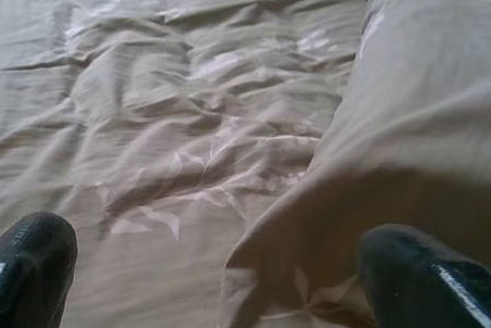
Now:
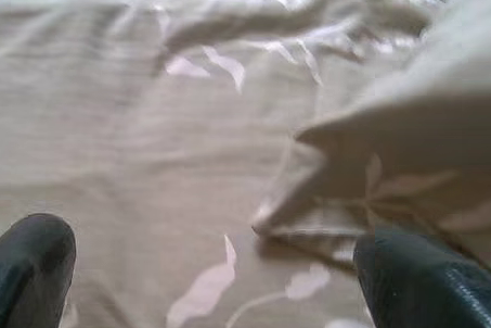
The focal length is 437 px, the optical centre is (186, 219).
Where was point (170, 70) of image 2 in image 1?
[114, 231]
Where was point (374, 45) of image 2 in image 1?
[282, 179]
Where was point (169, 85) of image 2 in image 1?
[115, 243]
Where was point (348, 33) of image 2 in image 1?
[259, 174]
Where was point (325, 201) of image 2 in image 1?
[269, 316]
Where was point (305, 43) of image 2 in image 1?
[224, 188]
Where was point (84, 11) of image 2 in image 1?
[32, 197]
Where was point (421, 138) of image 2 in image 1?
[335, 243]
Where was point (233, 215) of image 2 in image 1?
out of view
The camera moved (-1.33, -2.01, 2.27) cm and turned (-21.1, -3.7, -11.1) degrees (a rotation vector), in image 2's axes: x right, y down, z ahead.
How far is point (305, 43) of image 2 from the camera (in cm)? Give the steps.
Same point in image 1: (224, 188)
Lens distortion: small
Without the rotation = (224, 188) rotated by (21.1, 3.7, 11.1) degrees = (281, 26)
Parallax in x = 281 - 305 = -24 px
Pixels from centre = 281 - 186 = 95 px
Depth = (focal length * move right - pixels from centre * move ahead) / parallax = (437 * (-1.33) - 95 * 2.27) / (-24) = (-581.21 - 215.65) / (-24) = -796.86 / (-24) = 33.2 cm
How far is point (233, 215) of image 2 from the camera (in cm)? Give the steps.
Same point in image 1: out of view, so can't triangulate
Estimated depth ≈ 28.5 cm
